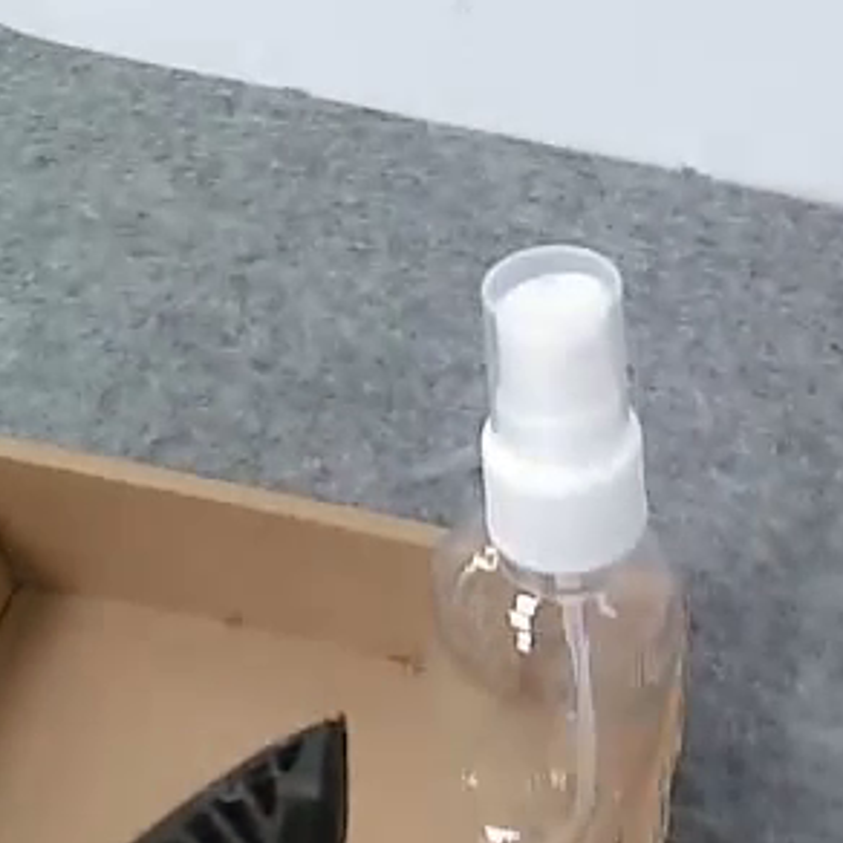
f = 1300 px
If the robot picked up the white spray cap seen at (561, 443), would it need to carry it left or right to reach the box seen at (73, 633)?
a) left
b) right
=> a) left
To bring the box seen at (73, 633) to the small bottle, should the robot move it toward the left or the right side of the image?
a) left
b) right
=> b) right
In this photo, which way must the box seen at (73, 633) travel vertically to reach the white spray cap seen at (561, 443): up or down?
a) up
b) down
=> a) up
